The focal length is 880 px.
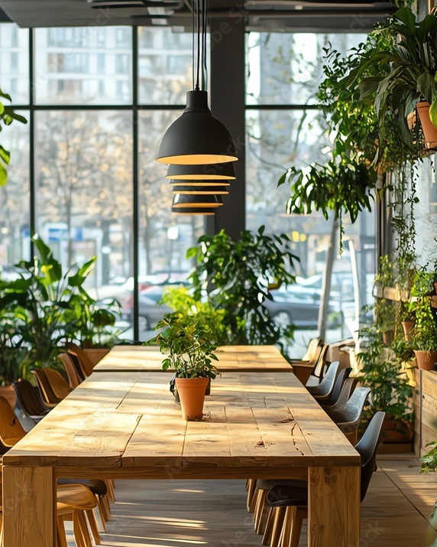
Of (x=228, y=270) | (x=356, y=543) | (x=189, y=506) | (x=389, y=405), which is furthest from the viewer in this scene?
(x=228, y=270)

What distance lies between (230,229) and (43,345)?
247 centimetres

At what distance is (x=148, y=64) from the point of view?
33.6 feet

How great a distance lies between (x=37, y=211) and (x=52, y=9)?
2410mm

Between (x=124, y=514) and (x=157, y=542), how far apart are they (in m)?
0.64

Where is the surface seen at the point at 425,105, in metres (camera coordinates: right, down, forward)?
(1.20, -0.97, 5.16)

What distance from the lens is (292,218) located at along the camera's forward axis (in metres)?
10.2

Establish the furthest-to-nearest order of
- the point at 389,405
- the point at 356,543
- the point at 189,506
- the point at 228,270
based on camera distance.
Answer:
the point at 228,270
the point at 389,405
the point at 189,506
the point at 356,543

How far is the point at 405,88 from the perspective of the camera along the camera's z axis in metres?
5.28

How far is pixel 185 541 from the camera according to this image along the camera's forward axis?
4703 millimetres

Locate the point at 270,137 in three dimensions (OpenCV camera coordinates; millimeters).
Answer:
(588, -1552, 10116)

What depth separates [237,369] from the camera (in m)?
6.41

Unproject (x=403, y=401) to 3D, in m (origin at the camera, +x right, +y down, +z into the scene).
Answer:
(1.51, 1.04, 7.17)

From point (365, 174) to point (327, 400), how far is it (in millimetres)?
3092

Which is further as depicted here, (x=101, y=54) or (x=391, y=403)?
(x=101, y=54)

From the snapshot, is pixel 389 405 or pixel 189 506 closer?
pixel 189 506

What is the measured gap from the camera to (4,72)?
10.3 metres

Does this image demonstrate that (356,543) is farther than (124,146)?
No

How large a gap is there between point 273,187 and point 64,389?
15.8ft

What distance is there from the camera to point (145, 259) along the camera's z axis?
10.3 meters

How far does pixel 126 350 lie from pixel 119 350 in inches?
3.4

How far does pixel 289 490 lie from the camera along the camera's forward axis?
3.91 meters

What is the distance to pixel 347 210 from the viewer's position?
8.34m
